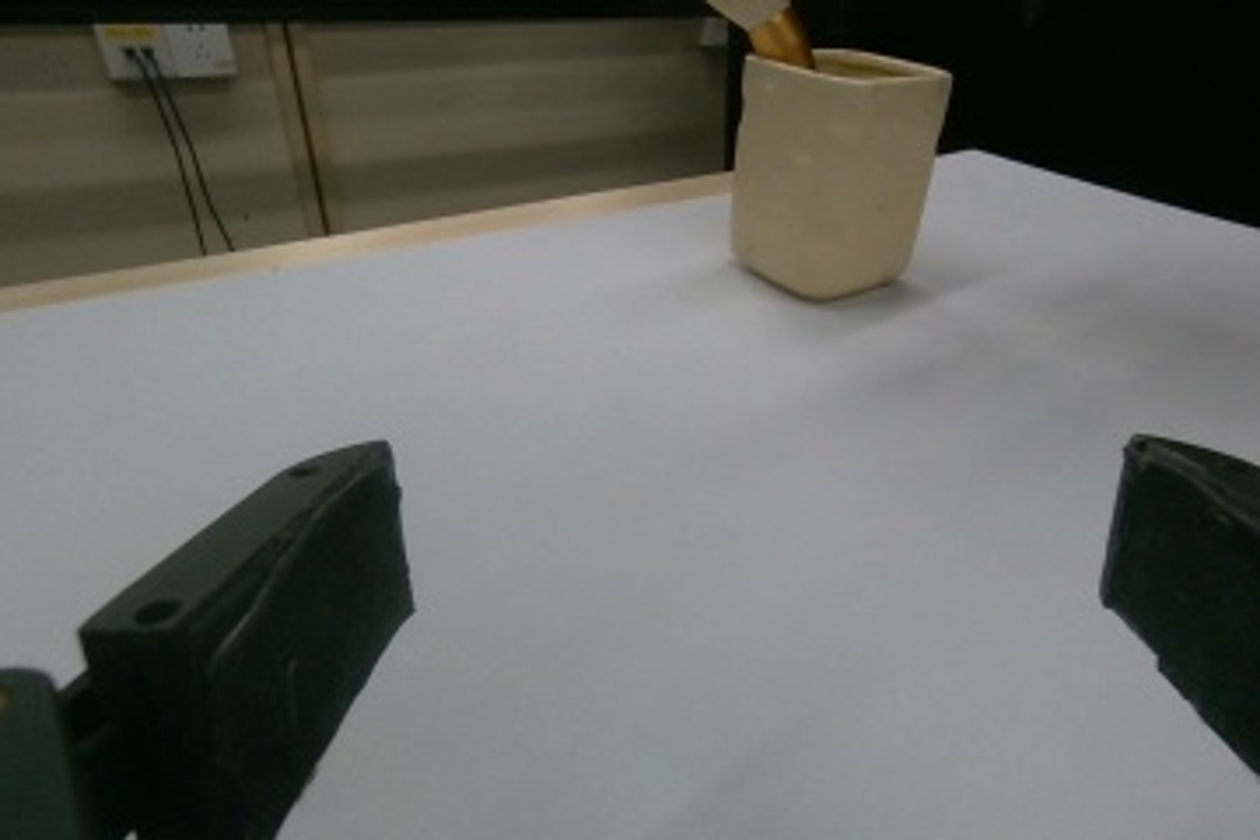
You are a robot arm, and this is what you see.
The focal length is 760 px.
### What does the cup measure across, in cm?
9.8

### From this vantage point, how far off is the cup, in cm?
34.0

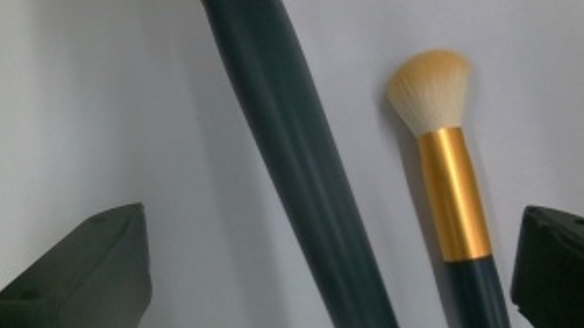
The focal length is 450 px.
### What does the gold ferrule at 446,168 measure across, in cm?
1.7

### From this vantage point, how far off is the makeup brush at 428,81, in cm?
15.4

